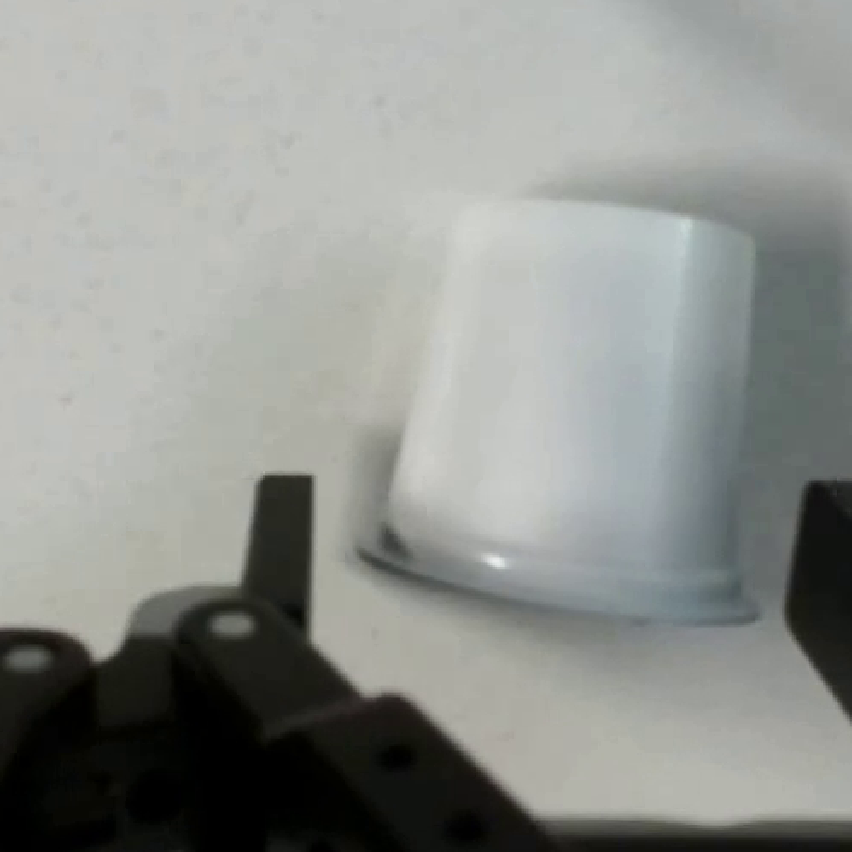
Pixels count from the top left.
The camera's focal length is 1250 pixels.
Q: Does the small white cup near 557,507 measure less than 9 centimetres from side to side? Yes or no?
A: Yes
